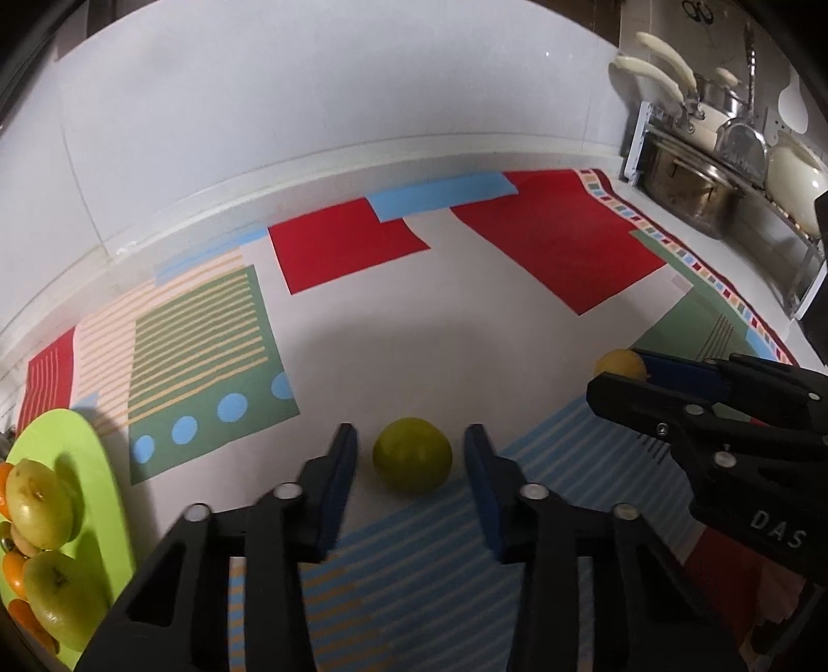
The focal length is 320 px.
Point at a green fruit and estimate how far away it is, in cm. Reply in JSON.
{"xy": [412, 453], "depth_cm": 10.4}
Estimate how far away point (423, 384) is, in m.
0.151
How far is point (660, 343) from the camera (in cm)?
16.8
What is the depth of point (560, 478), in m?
0.118
